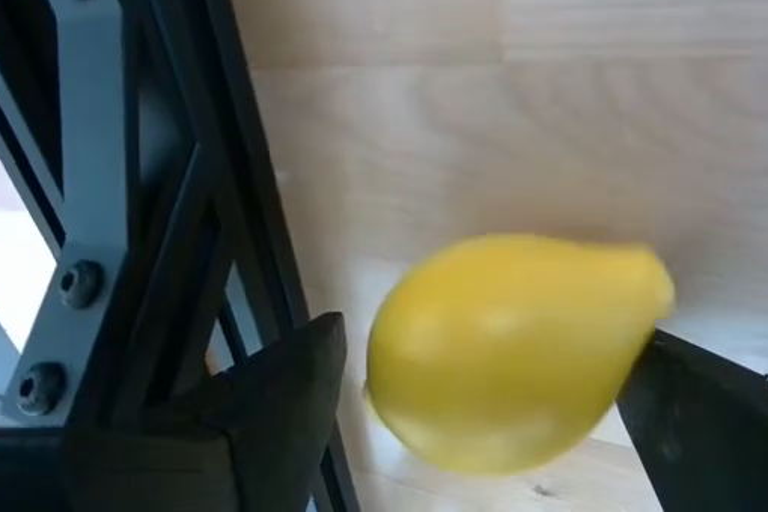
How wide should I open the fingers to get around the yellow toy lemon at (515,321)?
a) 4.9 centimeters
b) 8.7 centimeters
a) 4.9 centimeters
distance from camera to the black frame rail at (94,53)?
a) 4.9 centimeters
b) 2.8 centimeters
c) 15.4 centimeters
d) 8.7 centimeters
d) 8.7 centimeters
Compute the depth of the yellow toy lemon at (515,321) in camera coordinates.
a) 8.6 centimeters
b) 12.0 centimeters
a) 8.6 centimeters
